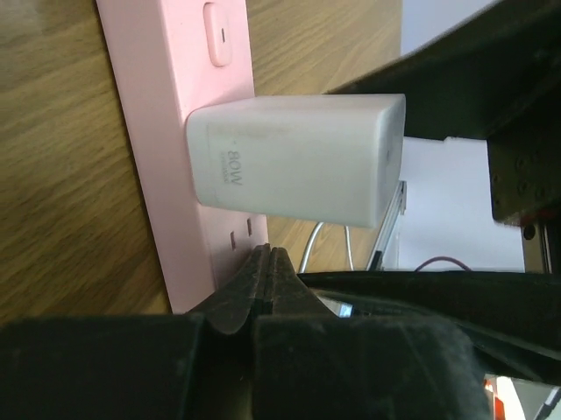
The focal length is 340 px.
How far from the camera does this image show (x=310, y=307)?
0.082 meters

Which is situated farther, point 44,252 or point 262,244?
point 262,244

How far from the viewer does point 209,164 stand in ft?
0.334

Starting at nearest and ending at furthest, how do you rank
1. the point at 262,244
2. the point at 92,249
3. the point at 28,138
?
the point at 28,138, the point at 92,249, the point at 262,244

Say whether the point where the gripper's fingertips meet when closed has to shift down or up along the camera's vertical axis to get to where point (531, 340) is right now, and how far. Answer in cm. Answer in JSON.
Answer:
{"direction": "down", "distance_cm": 1.7}

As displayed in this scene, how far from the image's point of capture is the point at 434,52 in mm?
107

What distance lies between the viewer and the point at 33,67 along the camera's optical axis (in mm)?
88

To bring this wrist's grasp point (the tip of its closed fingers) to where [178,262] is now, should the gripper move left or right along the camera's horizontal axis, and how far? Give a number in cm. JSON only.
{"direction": "left", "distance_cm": 3.2}

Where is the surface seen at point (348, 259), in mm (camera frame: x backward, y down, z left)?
(-422, 55, -81)

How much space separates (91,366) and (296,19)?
231 millimetres

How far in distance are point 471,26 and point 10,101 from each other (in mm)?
129

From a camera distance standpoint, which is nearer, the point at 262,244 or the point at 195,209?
the point at 195,209

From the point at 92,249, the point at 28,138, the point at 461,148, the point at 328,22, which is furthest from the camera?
the point at 461,148

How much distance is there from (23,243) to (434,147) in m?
0.695

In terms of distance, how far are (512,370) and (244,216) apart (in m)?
0.104

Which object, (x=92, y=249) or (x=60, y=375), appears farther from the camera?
(x=92, y=249)

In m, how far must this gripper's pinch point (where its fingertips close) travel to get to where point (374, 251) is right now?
0.460

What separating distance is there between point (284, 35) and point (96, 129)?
0.140 m

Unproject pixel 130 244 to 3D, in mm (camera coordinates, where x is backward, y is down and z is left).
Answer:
(-123, 11, 55)

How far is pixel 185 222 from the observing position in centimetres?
11.5

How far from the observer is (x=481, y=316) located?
0.095 meters

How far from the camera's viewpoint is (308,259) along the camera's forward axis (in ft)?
0.960

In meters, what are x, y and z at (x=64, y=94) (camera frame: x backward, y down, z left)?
(-0.096, -0.034, 0.062)

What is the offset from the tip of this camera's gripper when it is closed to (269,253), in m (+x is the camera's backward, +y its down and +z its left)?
(0.015, -0.001, -0.001)

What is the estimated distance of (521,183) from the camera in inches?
4.93

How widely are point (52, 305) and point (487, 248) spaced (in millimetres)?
850

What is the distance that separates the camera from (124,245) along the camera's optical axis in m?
0.122
